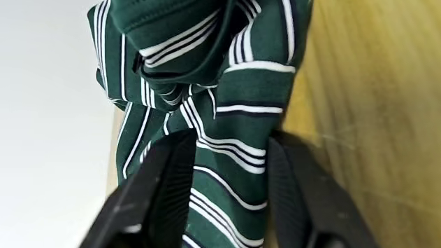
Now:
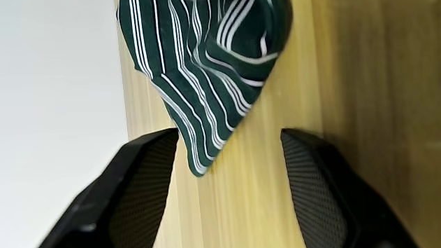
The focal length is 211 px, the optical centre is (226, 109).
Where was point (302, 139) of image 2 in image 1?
on the gripper
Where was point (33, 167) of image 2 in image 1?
out of view
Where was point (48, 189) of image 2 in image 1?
out of view
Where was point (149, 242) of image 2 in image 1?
on the gripper
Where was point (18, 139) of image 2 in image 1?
out of view
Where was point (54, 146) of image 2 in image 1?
out of view
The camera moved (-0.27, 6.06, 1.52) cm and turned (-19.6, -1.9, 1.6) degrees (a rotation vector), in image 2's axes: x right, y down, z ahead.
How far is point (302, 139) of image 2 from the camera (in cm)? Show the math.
Same point in image 1: it moves with the camera, so can't triangulate
Estimated depth ≈ 7.8 cm
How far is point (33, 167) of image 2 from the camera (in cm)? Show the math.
Same point in image 1: out of view, so can't triangulate
Estimated depth ≈ 52.9 cm
